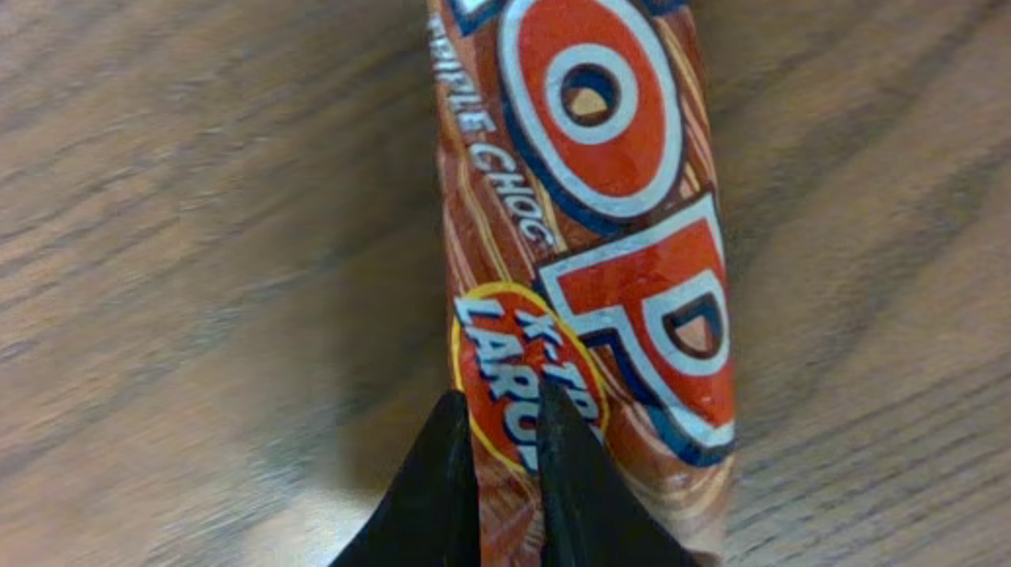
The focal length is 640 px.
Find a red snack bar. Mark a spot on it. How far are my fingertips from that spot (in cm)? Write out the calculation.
Where the fingertips would meet: pixel (485, 445), depth ~ 9.5 cm
Red snack bar: pixel (577, 165), depth ~ 8.1 cm
Ahead = object depth - fingertip depth = 8.1 - 9.5 = -1.4 cm
Right of the fingertips ~ 1.2 cm
Down from the fingertips ~ -4.1 cm
Total distance = sqrt(ahead**2 + right**2 + down**2) = sqrt((-1.4)**2 + 1.2**2 + (-4.1)**2) = 4.5 cm
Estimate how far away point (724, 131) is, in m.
0.107
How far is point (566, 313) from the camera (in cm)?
8.1
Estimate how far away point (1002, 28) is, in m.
0.105
